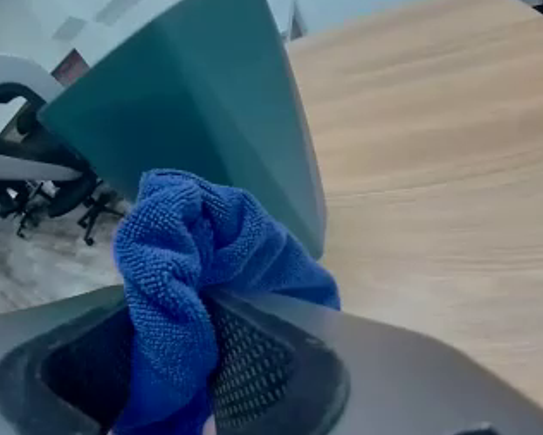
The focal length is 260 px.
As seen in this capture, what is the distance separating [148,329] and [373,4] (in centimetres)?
230.8

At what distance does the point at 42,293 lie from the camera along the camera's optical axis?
173.0cm

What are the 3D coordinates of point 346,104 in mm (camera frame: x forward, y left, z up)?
(477, -149, 202)

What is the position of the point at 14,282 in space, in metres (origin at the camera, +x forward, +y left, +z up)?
(1.907, 2.557, -0.881)

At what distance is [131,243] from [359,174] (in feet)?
1.15

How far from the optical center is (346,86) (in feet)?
1.67

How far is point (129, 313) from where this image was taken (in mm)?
81

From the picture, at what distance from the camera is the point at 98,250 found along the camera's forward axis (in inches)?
74.17

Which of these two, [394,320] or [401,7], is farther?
[401,7]

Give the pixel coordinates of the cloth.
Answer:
[196, 270]

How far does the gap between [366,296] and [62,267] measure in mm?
2513

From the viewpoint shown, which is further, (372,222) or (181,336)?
(372,222)

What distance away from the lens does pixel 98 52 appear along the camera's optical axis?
183.7 cm

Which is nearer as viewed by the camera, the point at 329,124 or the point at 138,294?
the point at 138,294

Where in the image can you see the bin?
(196, 109)

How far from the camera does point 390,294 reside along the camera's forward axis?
0.28 meters

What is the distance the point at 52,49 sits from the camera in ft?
5.91

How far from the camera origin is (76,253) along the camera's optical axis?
194.2 cm

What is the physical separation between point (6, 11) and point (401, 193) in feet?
12.84
